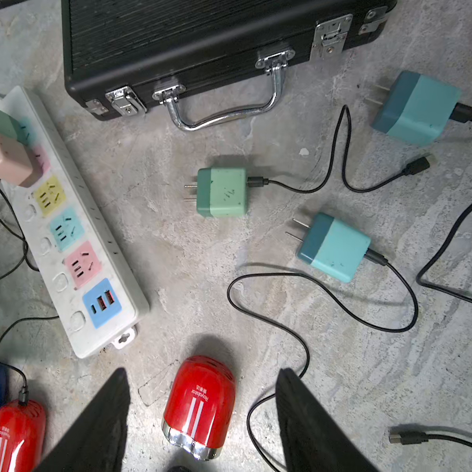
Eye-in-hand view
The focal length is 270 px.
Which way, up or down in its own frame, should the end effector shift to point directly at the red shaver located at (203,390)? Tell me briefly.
Move down.
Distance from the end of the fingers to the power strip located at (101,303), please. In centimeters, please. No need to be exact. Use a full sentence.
From the fingertips, the distance to the power strip located at (101,303) comes to 19 cm.
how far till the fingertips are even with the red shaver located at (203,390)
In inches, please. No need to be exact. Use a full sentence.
For the fingertips to be even with the red shaver located at (203,390), the arm must advance 3 in.
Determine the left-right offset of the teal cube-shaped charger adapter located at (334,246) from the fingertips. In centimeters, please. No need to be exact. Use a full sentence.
The lateral shift required before the jaws line up with the teal cube-shaped charger adapter located at (334,246) is 11 cm right.
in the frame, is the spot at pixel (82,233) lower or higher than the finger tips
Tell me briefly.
The spot at pixel (82,233) is higher in the frame.
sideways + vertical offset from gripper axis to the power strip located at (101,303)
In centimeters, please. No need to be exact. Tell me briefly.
It's 10 cm left and 9 cm down.
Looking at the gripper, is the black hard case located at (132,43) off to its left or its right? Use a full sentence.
Relative to the end effector, the black hard case located at (132,43) falls on the left.
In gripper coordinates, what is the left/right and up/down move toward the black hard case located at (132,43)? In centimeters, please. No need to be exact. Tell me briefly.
Shift 6 cm left and 13 cm up.
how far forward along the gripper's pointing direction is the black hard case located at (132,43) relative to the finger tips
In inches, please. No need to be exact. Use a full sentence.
The forward offset of the black hard case located at (132,43) from the gripper's fingertips along the tool axis is 9 in.
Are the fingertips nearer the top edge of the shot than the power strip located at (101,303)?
No.
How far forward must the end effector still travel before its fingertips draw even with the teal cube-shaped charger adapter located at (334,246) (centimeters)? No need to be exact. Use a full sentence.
The gripper's remaining advance to be level with the teal cube-shaped charger adapter located at (334,246) is 13 cm.
